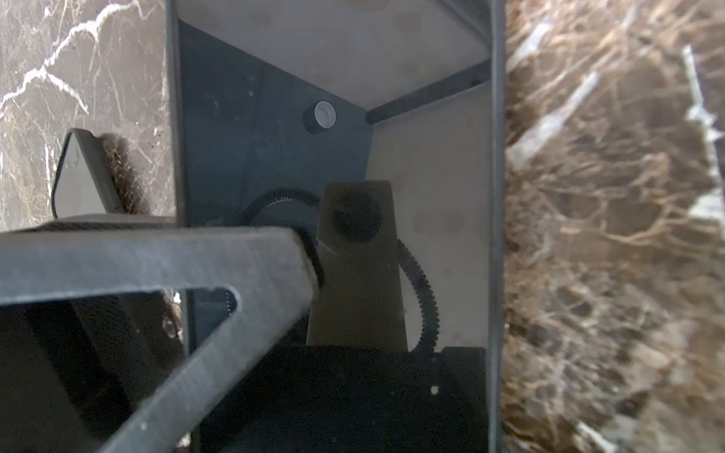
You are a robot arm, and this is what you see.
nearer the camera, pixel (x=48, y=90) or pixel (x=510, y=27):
pixel (x=510, y=27)
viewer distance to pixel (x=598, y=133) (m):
0.08
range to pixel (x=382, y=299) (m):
0.08
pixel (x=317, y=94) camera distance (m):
0.08
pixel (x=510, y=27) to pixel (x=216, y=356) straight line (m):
0.10
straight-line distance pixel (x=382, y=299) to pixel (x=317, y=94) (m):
0.05
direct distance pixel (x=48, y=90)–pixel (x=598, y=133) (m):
0.36
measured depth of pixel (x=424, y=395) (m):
0.08
